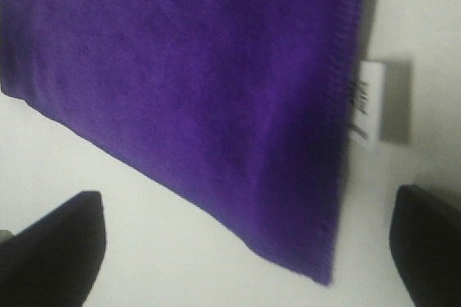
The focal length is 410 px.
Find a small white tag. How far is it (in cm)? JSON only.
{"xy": [366, 95], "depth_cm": 11.1}
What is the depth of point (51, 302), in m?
0.090
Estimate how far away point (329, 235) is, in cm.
12.9
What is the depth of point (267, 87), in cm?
13.3
